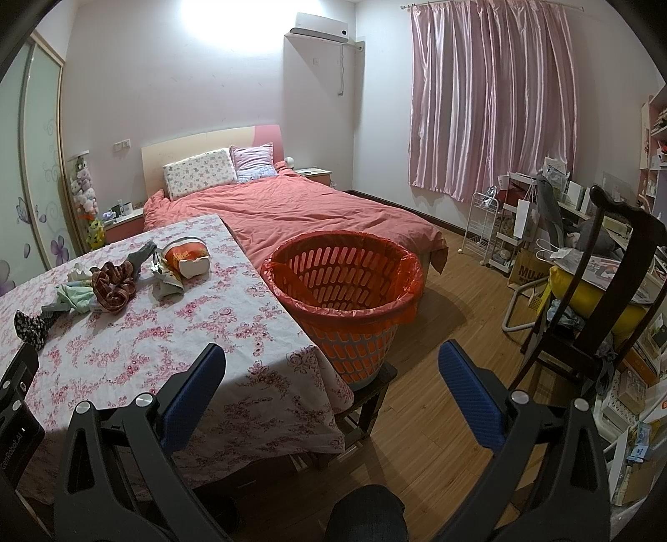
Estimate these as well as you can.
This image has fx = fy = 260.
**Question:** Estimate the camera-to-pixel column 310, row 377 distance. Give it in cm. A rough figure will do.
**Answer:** 28

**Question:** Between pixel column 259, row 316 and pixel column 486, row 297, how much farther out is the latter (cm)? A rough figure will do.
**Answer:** 120

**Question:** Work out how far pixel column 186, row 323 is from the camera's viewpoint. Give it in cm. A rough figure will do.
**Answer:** 29

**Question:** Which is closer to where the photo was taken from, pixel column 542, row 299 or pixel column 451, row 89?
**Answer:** pixel column 542, row 299

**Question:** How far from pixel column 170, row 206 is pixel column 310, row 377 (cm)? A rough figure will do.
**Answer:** 196

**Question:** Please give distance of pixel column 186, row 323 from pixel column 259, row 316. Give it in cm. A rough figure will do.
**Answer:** 10

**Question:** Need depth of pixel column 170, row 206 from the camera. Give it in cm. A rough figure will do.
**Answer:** 166

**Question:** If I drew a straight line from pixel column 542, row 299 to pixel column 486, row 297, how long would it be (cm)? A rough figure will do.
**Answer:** 44

